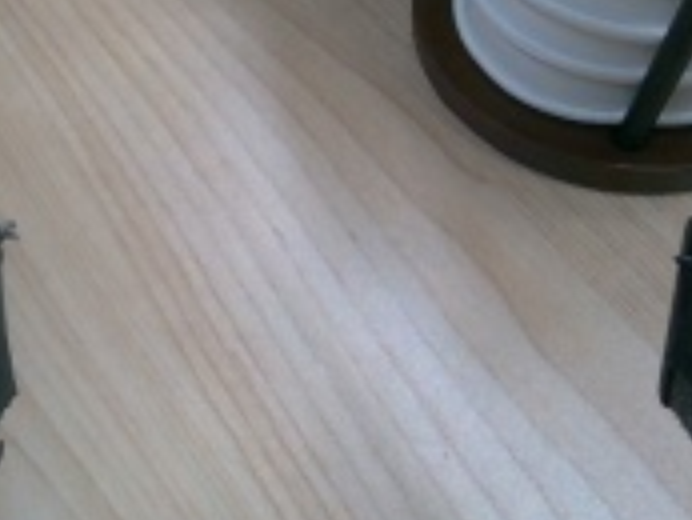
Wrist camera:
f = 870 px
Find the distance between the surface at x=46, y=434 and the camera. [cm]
18.8 cm

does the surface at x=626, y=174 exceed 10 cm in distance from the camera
yes

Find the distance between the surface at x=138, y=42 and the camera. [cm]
23.9 cm

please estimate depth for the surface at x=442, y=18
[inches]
8.7 in

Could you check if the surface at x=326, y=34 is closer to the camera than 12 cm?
no

